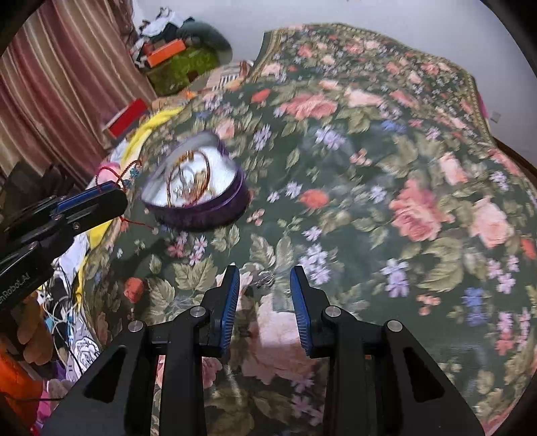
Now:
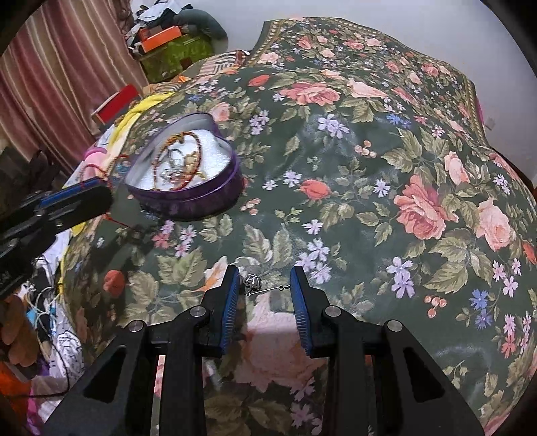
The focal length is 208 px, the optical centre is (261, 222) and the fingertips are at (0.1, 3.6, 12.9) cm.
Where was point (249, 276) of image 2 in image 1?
[254, 279]
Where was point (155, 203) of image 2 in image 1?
[169, 216]
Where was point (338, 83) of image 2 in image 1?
[335, 93]
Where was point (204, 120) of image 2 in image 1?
[211, 139]
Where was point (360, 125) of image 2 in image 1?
[355, 135]
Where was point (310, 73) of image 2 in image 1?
[308, 86]
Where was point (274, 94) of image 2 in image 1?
[274, 110]
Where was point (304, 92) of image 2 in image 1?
[302, 106]
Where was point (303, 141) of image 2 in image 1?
[302, 154]
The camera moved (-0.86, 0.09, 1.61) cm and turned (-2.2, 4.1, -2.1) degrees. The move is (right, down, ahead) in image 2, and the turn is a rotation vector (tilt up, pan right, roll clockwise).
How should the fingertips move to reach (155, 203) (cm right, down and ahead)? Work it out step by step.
Match in image 1: (169, 216)
Lens distortion: too large to triangulate
Estimated depth ≈ 14.5 cm
Right of the camera ≈ -8.2 cm
Down from the camera ≈ -1.5 cm
Offset = (right, down, depth) - fingertips = (-8.2, -1.5, 14.5) - (0.1, 3.6, 12.9) = (-8.3, -5.1, 1.6) cm
Would closing now pinch that exact spot? no
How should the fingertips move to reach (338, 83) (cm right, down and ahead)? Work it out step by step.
Match in image 1: (335, 93)
Lens distortion: too large to triangulate
Estimated depth ≈ 19.7 cm
Right of the camera ≈ 9.2 cm
Down from the camera ≈ -16.7 cm
Offset = (right, down, depth) - fingertips = (9.2, -16.7, 19.7) - (0.1, 3.6, 12.9) = (9.1, -20.3, 6.8) cm
Would closing now pinch that exact spot? no
